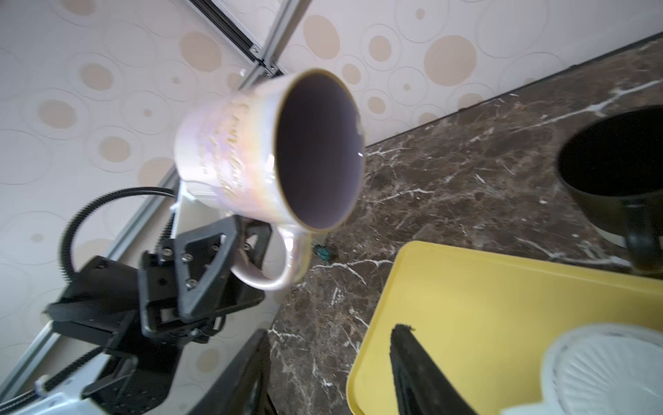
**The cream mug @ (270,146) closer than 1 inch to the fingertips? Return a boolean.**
False

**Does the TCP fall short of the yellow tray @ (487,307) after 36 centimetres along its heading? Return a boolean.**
False

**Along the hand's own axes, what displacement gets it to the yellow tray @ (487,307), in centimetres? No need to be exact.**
20 right; 15 down; 14 forward

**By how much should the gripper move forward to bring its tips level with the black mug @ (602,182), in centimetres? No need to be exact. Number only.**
16

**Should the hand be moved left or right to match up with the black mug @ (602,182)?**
right

